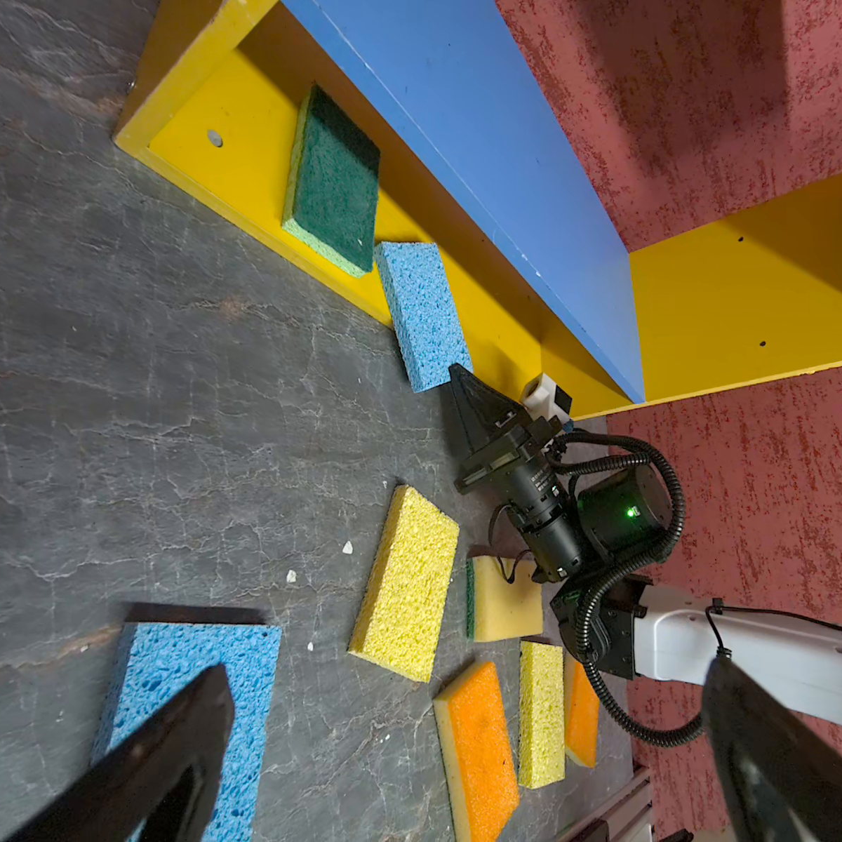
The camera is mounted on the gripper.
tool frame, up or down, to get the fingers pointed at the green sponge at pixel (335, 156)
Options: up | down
up
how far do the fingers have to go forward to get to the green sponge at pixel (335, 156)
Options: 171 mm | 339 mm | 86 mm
339 mm
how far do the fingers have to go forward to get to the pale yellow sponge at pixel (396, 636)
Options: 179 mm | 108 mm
179 mm
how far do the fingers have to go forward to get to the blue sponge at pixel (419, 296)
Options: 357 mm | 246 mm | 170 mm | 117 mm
357 mm
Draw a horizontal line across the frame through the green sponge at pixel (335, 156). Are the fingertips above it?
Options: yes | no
no
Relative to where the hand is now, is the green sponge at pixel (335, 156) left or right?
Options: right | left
left
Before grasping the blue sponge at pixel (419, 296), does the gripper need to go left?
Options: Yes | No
Yes
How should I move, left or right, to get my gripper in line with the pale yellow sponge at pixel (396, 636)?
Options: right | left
left
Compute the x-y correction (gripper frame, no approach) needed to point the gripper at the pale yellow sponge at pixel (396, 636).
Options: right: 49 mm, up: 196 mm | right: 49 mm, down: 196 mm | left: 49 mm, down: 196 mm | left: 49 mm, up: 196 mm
left: 49 mm, down: 196 mm
